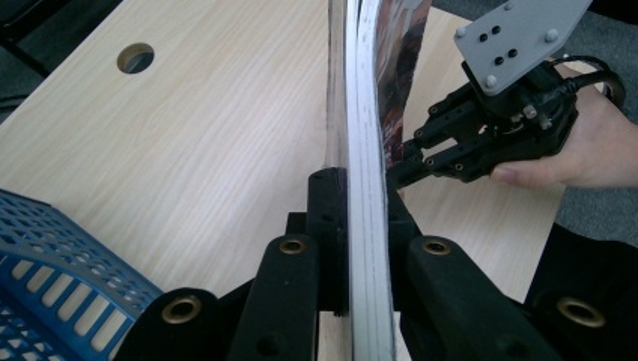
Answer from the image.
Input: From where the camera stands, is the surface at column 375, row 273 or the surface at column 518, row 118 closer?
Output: surface at column 375, row 273
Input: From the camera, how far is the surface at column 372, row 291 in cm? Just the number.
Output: 6.3
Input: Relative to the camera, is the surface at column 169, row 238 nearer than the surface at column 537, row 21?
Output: no
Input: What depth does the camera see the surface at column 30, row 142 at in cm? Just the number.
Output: 38.8
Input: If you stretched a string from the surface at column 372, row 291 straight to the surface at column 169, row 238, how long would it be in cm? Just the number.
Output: 32.3
